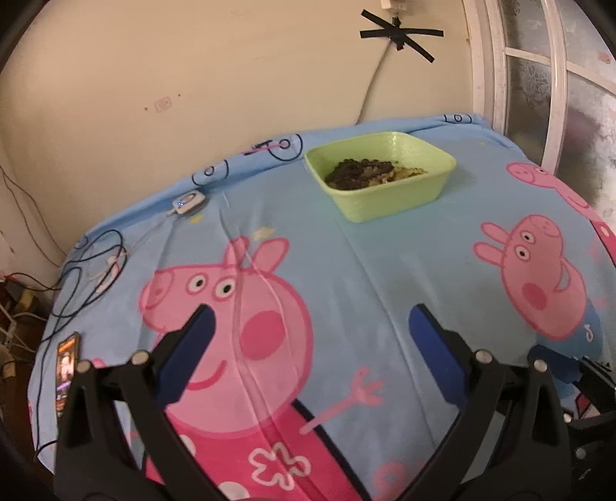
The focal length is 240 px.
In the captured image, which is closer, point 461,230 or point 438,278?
point 438,278

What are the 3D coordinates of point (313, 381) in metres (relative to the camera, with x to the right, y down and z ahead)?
(0.001, 0.101, 0.155)

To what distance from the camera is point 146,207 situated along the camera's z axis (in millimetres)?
422

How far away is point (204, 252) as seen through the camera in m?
0.293

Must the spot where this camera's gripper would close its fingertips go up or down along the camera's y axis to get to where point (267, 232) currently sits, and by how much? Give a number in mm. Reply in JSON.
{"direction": "up", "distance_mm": 50}

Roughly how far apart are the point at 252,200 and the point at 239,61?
0.275m

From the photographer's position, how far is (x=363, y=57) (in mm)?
367

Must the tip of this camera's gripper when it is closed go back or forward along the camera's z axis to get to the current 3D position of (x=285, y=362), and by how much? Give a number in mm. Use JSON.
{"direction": "forward", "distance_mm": 40}

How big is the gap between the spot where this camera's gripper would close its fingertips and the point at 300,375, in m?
0.071

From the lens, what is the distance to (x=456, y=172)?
12.44 inches

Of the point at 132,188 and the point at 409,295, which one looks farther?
the point at 132,188

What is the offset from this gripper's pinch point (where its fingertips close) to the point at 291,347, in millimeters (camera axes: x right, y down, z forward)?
(-16, 48, 49)

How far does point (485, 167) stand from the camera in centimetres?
31.3

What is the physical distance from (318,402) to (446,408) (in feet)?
0.304

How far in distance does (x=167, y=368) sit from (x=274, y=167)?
42.1 centimetres

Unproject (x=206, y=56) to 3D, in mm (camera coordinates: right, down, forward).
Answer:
(-194, -348, 304)

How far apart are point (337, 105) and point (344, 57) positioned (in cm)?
11.0

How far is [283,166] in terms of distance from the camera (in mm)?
435

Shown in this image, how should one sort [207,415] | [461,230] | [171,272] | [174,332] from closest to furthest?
[174,332], [207,415], [461,230], [171,272]

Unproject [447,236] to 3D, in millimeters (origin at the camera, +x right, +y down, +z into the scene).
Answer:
(147, -9, 229)

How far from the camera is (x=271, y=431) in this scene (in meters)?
0.130

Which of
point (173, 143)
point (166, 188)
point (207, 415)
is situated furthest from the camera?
point (166, 188)

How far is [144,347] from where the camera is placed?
0.196 meters

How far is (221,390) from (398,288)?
176mm

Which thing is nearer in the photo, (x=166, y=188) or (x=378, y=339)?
(x=378, y=339)

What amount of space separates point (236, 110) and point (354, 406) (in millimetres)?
483

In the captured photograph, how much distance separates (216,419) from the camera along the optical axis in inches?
5.48
